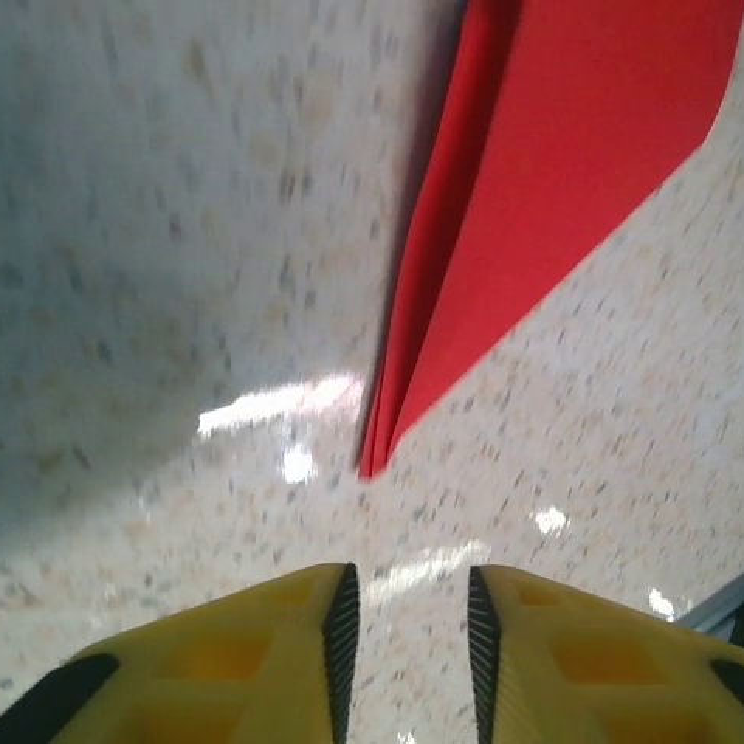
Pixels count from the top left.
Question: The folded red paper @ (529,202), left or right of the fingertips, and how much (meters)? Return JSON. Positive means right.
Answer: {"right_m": 0.026}

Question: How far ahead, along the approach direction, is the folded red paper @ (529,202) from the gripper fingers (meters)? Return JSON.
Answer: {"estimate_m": 0.076}

